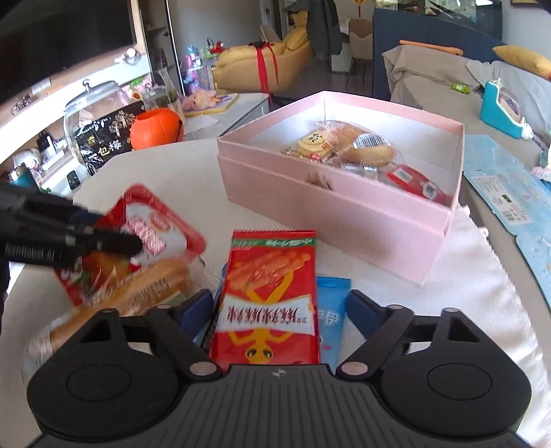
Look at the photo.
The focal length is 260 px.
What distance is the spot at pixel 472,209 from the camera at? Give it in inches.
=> 14.6 inches.
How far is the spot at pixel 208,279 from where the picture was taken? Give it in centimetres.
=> 18.4 centimetres.
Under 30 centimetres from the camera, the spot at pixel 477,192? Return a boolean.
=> False
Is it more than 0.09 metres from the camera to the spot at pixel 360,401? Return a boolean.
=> False
